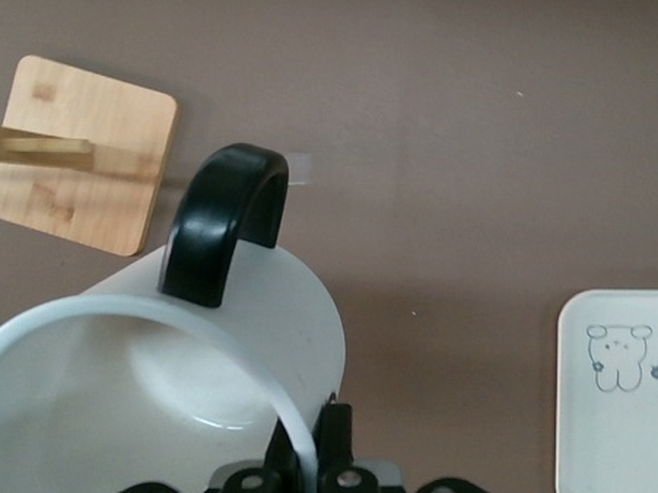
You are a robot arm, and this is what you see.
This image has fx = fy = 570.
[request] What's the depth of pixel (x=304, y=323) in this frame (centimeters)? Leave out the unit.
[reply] 16.1
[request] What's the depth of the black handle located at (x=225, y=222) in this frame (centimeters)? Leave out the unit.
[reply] 13.3
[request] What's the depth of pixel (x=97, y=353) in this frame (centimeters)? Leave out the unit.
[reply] 19.0
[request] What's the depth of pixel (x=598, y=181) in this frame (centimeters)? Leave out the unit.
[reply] 50.7
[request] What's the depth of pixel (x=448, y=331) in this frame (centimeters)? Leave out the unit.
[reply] 53.0
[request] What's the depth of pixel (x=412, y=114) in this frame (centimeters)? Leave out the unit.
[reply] 51.8
